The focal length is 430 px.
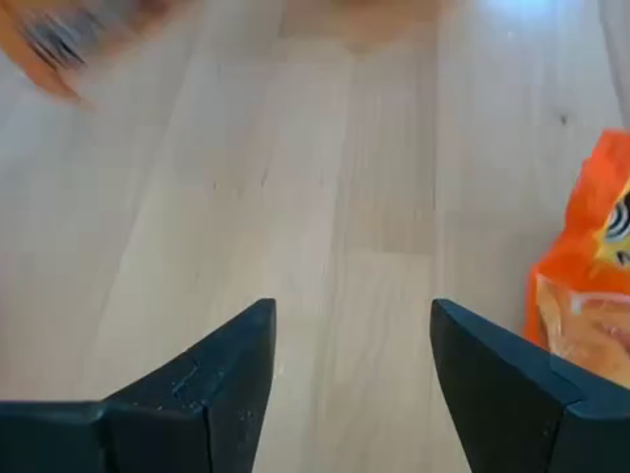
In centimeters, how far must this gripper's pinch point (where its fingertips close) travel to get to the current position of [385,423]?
7.8

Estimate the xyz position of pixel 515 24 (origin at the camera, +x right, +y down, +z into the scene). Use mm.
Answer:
(120, -127, 255)

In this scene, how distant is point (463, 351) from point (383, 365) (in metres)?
0.092

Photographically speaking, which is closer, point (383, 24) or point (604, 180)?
point (604, 180)

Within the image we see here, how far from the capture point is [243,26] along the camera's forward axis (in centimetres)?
26.2

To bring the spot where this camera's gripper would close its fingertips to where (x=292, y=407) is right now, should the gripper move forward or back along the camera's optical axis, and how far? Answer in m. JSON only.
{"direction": "forward", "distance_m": 0.058}

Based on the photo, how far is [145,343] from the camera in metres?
0.180

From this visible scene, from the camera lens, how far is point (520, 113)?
0.743 feet

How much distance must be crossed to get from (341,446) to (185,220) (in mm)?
122

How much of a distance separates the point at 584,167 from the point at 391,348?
0.101 metres

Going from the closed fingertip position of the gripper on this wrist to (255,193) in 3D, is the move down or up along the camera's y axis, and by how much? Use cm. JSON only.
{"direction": "up", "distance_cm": 4.1}

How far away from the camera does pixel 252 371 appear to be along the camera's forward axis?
0.080 meters

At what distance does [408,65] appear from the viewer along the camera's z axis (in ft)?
0.799

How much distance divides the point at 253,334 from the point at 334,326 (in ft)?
0.333

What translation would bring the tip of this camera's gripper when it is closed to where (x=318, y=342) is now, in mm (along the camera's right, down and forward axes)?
(-8, 24, 69)

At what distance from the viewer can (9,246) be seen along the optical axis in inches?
7.93

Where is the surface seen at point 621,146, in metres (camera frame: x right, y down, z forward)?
(0.111, -0.033, 0.153)

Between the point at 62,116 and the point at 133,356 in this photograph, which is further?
the point at 62,116

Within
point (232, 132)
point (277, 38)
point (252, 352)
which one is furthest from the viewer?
point (277, 38)

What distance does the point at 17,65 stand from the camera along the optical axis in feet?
0.831

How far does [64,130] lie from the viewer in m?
0.231

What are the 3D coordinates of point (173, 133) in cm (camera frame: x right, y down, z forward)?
(-7.6, -5.5, 22.8)

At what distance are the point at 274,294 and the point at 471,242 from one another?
3.66 inches

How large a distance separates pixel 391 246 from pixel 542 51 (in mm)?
155

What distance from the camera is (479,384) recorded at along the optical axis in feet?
0.262

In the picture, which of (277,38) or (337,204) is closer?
(337,204)

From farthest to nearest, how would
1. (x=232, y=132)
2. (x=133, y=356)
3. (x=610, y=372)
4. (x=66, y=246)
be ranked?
(x=232, y=132) → (x=66, y=246) → (x=133, y=356) → (x=610, y=372)
